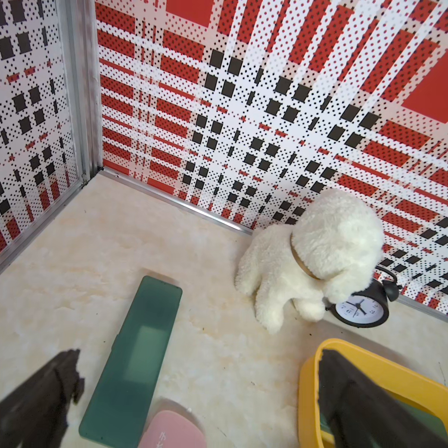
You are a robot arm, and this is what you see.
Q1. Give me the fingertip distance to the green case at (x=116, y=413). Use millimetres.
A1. 268

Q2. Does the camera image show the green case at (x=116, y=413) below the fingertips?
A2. yes

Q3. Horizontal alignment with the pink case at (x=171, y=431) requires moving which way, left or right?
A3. left

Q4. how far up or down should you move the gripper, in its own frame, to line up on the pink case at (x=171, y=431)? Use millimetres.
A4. down: 257

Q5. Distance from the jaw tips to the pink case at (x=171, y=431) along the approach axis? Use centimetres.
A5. 9.9

